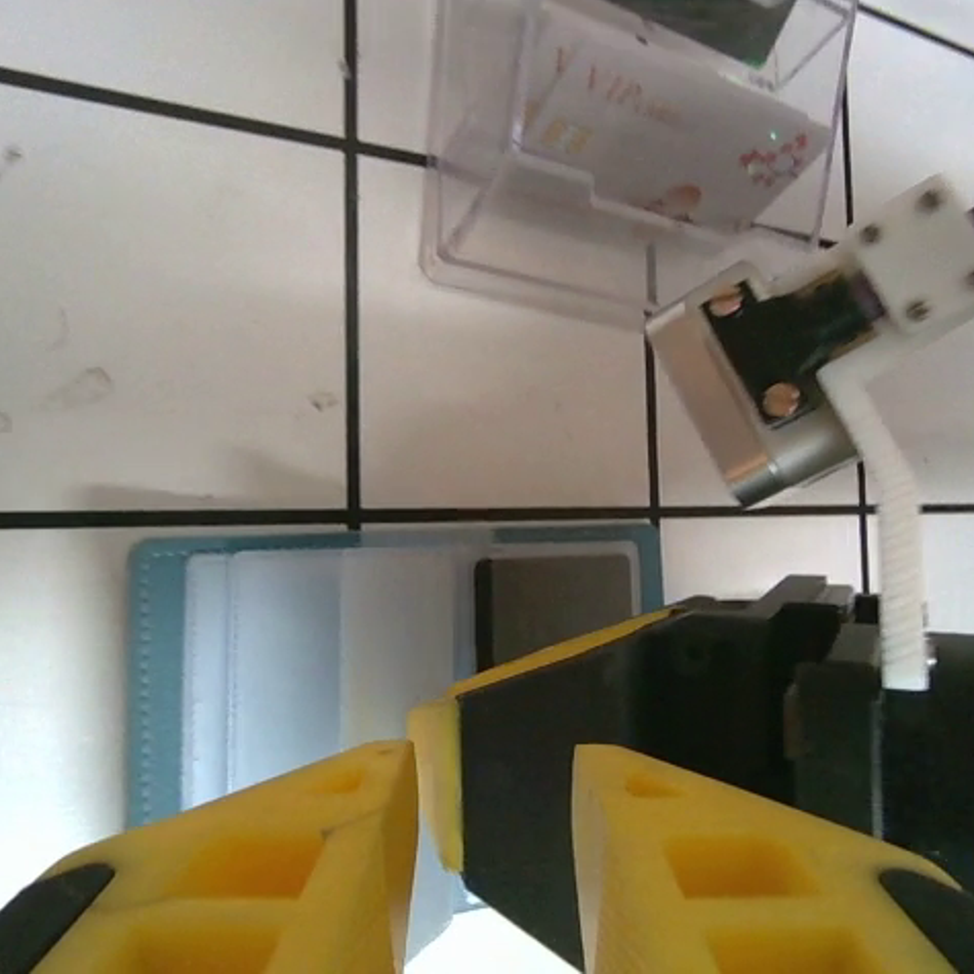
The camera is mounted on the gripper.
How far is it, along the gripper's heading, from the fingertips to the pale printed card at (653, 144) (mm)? Around 171 mm forward.
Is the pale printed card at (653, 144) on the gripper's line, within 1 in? No
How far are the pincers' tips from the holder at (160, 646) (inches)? My estimate: 4.8 in.
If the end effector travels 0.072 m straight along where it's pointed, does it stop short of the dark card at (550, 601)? Yes
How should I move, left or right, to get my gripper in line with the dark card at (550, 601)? Going by the photo, right.
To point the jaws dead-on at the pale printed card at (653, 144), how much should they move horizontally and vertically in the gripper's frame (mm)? Move the gripper 44 mm right and 58 mm up.
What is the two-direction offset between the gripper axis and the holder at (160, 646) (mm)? The alignment correction needed for the holder at (160, 646) in the gripper's frame is 78 mm left and 46 mm down.
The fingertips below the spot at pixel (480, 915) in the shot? No.
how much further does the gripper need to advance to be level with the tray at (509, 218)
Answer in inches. 7.1 in from the fingertips.
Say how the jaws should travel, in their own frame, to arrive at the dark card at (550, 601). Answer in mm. The hand-frame displacement from the fingertips to the dark card at (550, 601) is 17 mm right, 63 mm down and 128 mm forward.
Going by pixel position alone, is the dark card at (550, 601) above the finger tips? Yes.
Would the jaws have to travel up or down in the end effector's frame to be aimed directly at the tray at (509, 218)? For pointing at the tray at (509, 218), the required vertical shift in gripper coordinates is up.
